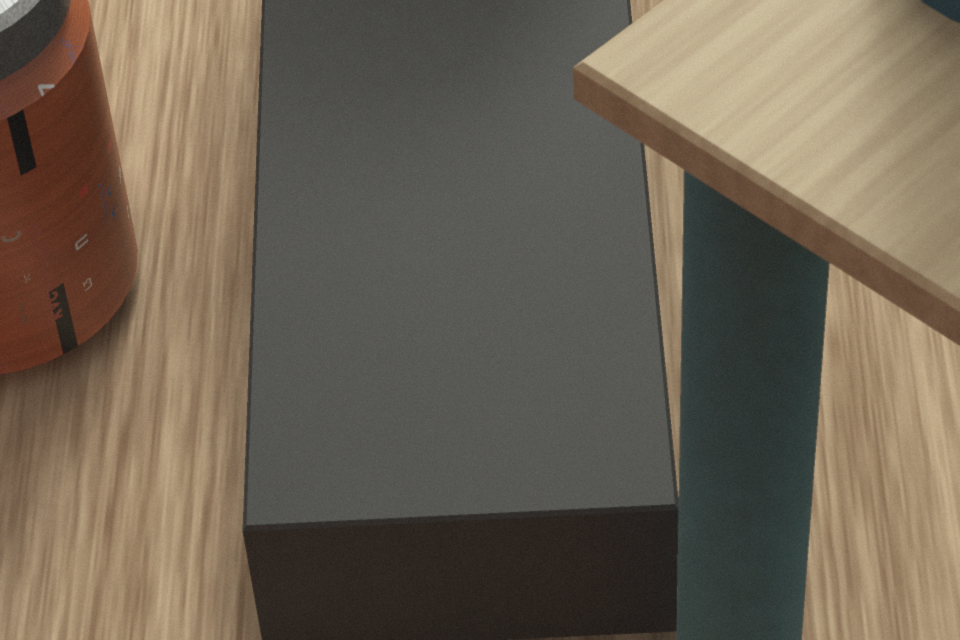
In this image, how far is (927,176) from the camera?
0.359 metres

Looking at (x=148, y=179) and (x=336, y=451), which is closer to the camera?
(x=336, y=451)

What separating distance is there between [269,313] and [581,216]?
0.215 feet

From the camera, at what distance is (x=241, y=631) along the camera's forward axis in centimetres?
53.3

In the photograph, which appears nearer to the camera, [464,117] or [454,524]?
[454,524]

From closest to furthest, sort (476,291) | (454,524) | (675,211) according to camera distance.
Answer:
(454,524) → (476,291) → (675,211)

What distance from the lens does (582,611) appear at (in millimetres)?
522

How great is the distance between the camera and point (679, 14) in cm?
38.2

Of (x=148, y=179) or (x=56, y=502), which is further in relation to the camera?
(x=148, y=179)

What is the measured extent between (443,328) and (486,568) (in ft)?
0.161

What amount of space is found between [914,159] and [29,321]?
25.2cm

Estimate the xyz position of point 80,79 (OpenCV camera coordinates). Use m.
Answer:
(-0.078, -0.047, 0.538)

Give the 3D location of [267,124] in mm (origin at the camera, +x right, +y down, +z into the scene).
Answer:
(-44, -40, 570)

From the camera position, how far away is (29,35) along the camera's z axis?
20.47 inches

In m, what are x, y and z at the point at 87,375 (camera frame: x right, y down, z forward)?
(-0.082, 0.012, 0.579)

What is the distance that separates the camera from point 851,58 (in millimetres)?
375

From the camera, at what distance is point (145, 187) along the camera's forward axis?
2.018 ft

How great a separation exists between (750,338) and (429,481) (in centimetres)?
10.2

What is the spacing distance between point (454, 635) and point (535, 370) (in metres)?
0.053

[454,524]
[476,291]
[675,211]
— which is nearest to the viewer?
[454,524]

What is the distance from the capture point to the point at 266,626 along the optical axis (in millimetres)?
523

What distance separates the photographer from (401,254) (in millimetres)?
544

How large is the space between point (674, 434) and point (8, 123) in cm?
14.7
